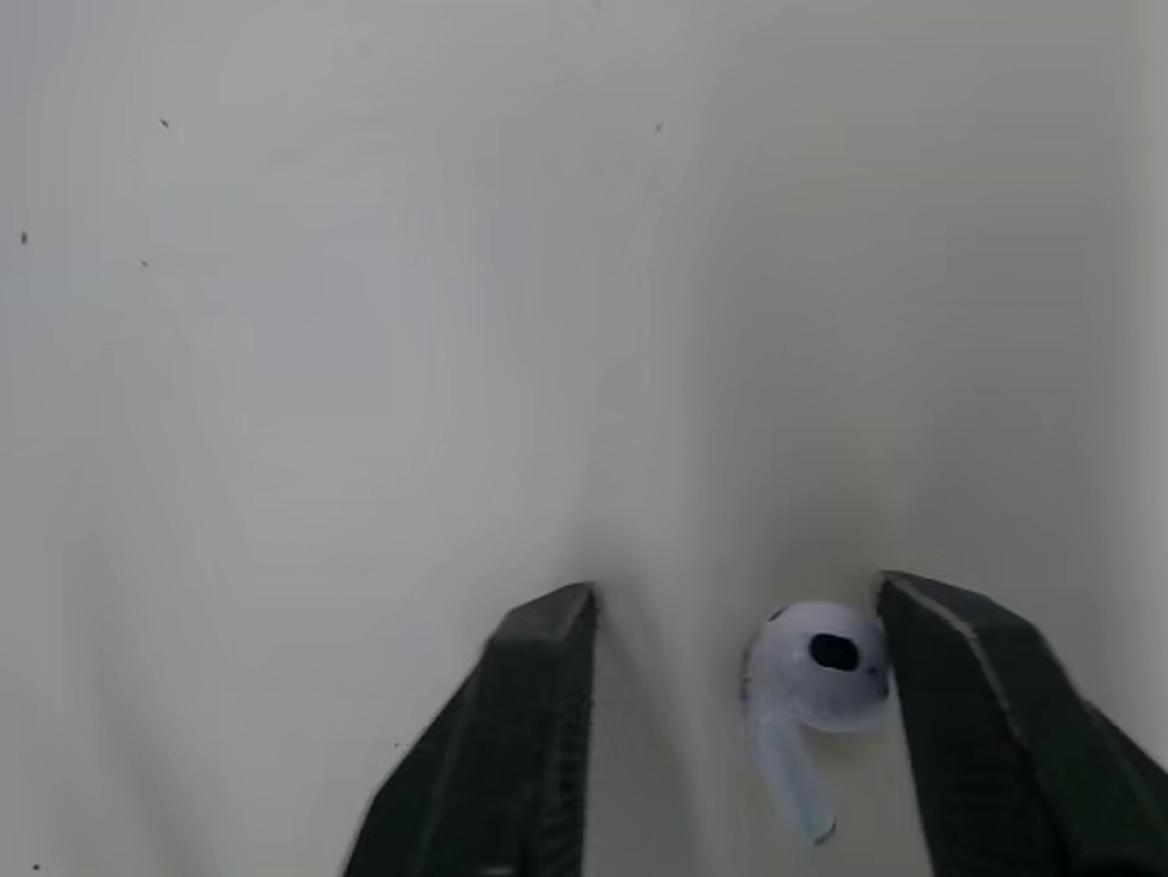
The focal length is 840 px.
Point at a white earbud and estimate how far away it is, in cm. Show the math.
Position in the image: (815, 670)
Edges: (768, 791), (848, 607)
Size in pixels = sqrt((848 - 768)^2 + (791 - 607)^2) = 201 px
Physical size: about 2.4 cm
Depth = focal length * physical size / size in pixels = 840 * 2.4 / 201 = 10.0 cm
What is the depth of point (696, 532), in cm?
10.1
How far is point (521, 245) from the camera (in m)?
0.09
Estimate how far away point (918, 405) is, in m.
0.10
